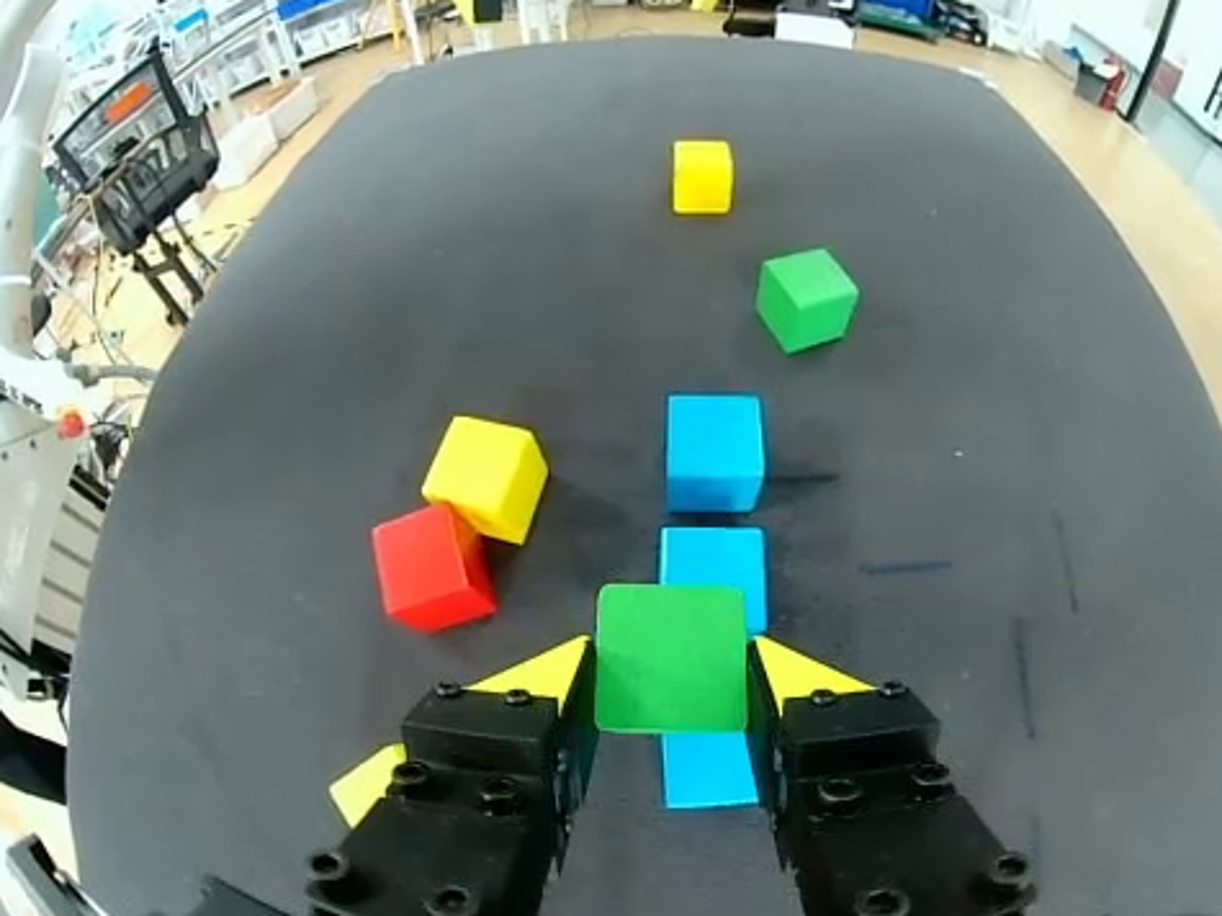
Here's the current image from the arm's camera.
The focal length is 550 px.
In terms of distance from the viewer, the green cube at pixel 670,644 is, compared with the yellow cube at pixel 487,472, closer.
The horizontal direction the red cube at pixel 430,562 must move in the image to reach the green cube at pixel 670,644 is right.
The green cube at pixel 670,644 is the target; the vertical direction the yellow cube at pixel 487,472 needs to travel in the image is down.
The answer for where the blue cube at pixel 716,438 is vertically in the image relative to the green cube at pixel 670,644 is up.
In this photo, the way the red cube at pixel 430,562 must go, left or right, to reach the blue cube at pixel 716,438 is right.
With the yellow cube at pixel 487,472 as the reference, the blue cube at pixel 716,438 lies to the right in the picture.
